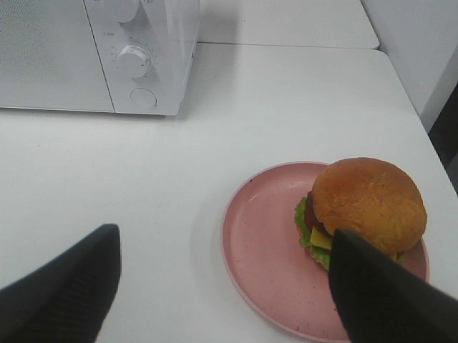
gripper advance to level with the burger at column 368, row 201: 173 millimeters.
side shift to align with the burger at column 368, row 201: Right by 124 millimeters.
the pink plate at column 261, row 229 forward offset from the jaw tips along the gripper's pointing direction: 238 millimeters.
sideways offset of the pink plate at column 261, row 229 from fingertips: Right by 40 millimeters.
